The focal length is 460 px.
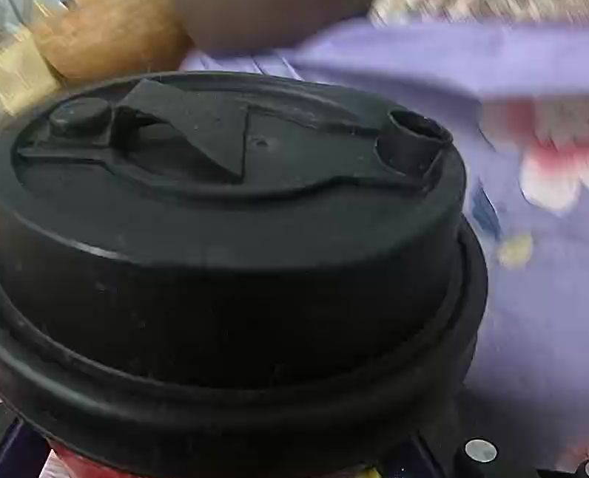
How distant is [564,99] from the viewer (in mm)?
350

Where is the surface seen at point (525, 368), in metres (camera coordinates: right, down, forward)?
(0.242, 0.129, 0.412)

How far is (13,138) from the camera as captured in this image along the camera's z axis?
0.212ft

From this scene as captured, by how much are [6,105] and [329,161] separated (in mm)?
1022

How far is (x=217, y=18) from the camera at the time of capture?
488mm

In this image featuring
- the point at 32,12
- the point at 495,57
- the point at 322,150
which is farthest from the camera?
the point at 32,12

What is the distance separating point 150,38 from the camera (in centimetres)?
61.1

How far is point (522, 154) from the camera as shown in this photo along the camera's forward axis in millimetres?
397

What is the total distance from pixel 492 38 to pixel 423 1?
12.9 cm

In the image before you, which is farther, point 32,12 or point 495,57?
point 32,12

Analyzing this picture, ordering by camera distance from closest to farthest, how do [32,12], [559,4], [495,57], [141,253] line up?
[141,253] < [495,57] < [559,4] < [32,12]

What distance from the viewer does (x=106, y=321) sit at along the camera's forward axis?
49 mm

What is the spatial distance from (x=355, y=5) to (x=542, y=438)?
0.533m

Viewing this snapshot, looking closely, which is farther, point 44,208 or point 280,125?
point 280,125

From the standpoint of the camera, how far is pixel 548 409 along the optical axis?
391 mm

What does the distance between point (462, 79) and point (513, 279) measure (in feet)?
0.675

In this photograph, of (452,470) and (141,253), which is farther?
(452,470)

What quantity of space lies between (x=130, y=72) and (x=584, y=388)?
2.398ft

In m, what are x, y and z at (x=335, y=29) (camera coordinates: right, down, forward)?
(0.054, -0.236, 0.477)

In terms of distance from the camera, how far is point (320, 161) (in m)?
0.071

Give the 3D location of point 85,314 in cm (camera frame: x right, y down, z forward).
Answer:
(-2.4, 0.9, 4.9)

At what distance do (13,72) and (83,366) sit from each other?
99.9 cm

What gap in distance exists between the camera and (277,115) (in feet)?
0.273
